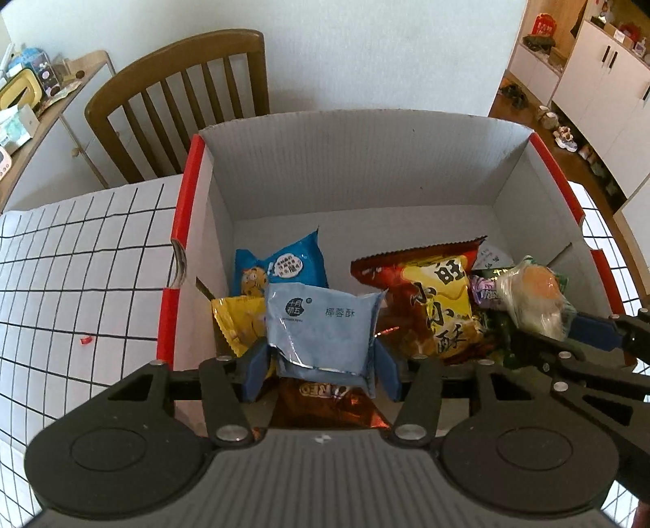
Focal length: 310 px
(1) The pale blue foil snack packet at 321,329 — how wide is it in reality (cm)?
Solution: About 5.6 cm
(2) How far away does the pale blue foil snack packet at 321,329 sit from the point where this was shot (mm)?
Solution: About 154 mm
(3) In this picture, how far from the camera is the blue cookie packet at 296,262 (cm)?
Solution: About 20.6 cm
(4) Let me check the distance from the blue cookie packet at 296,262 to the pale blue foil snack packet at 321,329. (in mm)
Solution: About 65 mm
